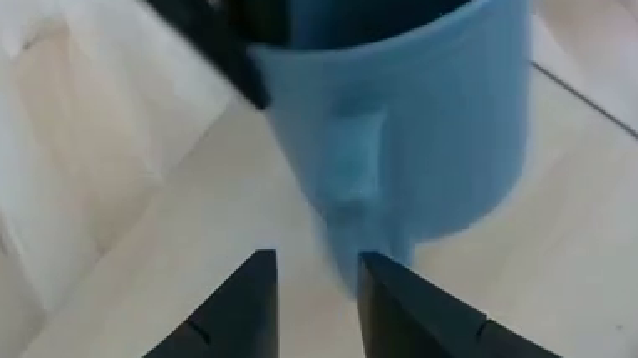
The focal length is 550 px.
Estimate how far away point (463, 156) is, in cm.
14.9
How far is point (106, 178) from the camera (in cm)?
30.8
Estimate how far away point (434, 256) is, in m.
0.23
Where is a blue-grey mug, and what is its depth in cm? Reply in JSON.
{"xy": [399, 76], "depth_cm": 12.4}
